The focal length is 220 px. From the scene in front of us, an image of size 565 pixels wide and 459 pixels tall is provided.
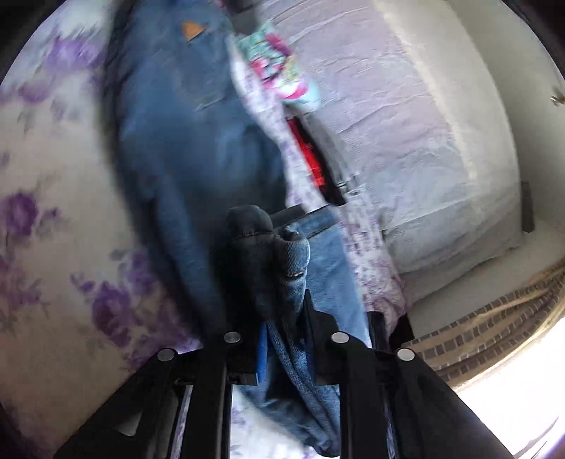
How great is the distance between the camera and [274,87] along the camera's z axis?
0.424m

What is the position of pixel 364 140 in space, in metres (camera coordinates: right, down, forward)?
(0.326, -0.406, 0.768)

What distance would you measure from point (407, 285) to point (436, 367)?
453 millimetres

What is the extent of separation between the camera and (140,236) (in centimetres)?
7.6

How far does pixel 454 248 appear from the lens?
82.0 cm

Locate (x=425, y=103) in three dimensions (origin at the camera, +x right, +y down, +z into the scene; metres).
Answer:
(0.606, -0.585, 0.638)

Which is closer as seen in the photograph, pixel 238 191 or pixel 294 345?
pixel 294 345

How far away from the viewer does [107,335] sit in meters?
0.049

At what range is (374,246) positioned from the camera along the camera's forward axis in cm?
80.1

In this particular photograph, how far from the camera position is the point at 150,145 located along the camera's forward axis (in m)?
0.082

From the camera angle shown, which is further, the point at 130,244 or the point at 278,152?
the point at 278,152

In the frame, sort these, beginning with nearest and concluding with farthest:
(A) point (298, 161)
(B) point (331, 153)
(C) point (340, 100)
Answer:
1. (A) point (298, 161)
2. (B) point (331, 153)
3. (C) point (340, 100)

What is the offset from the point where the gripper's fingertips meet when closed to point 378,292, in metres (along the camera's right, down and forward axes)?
(0.375, 0.169, 0.659)

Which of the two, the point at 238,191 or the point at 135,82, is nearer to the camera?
the point at 135,82

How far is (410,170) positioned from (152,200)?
0.920 metres

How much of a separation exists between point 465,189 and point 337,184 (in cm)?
69.8

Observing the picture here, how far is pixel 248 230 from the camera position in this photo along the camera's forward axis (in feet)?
0.310

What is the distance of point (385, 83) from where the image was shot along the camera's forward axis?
64.6 cm

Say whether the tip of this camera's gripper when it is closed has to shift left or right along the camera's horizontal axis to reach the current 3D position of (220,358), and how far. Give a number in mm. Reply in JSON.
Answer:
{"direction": "left", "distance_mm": 22}

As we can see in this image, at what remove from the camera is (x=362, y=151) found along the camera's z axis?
30.75 inches

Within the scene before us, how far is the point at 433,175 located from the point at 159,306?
99.1cm

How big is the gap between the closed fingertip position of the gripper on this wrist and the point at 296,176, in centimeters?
30.7

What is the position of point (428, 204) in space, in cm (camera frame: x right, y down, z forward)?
(61.6, -15.3, 76.7)

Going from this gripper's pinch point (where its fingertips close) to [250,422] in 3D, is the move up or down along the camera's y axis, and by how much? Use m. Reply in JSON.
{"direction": "down", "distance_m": 0.055}

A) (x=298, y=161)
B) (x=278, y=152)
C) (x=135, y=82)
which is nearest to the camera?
(x=135, y=82)

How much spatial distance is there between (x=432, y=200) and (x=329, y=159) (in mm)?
543

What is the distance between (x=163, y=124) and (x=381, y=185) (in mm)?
851
